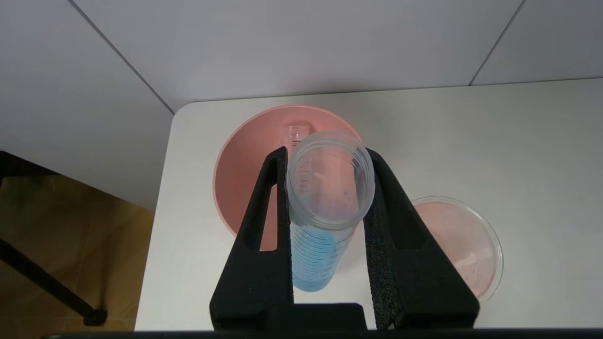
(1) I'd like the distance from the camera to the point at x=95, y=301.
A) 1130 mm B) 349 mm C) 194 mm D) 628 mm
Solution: A)
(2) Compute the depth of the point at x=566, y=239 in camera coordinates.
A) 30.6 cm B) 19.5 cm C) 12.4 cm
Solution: A)
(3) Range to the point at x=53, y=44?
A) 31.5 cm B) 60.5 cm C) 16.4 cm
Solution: A)
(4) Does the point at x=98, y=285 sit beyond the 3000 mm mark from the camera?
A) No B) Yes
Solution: A)
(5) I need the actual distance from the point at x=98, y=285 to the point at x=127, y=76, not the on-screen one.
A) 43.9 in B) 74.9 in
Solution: A)
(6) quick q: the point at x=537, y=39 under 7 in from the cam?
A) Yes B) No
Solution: B)
